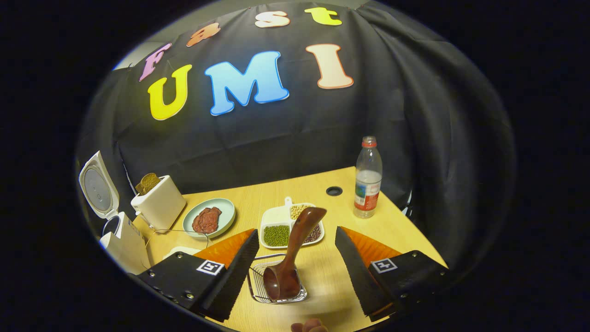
Length of the straight line joining the divided bean dish at pixel (x=281, y=224) and the spot at (x=403, y=211)?
=> The vector from the divided bean dish at pixel (x=281, y=224) to the spot at (x=403, y=211) has a length of 70.5 cm.
Length of the straight line joining the counter at pixel (x=410, y=235) and the spot at (x=294, y=112)?
=> The vector from the counter at pixel (x=410, y=235) to the spot at (x=294, y=112) has a length of 61.3 cm.
Length of the straight line joining the spot at (x=197, y=170) and the spot at (x=329, y=206)?
=> The vector from the spot at (x=197, y=170) to the spot at (x=329, y=206) has a length of 62.7 cm.
